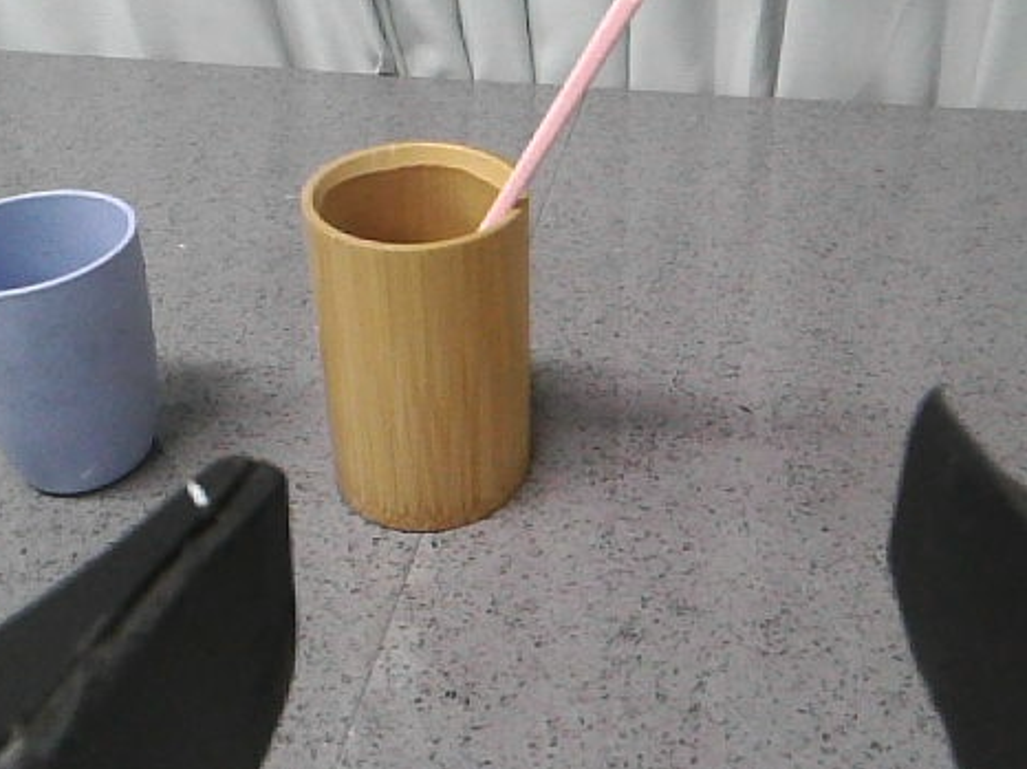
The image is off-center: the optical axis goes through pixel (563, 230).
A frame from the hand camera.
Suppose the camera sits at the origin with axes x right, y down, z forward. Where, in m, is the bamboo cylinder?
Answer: (-0.048, 0.022, 0.366)
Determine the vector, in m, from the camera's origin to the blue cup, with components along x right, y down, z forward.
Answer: (-0.218, 0.011, 0.440)
